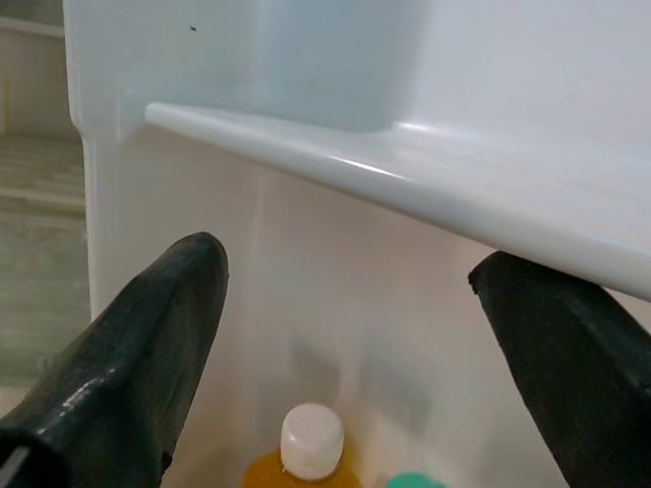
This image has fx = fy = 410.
From where the picture was taken, the point at (516,279) is about 0.080 meters away.
Of the point at (592,418) and the point at (145,67), the lower depth value goes to the point at (592,418).
The photo places the point at (400,35) at a depth of 0.158 meters.
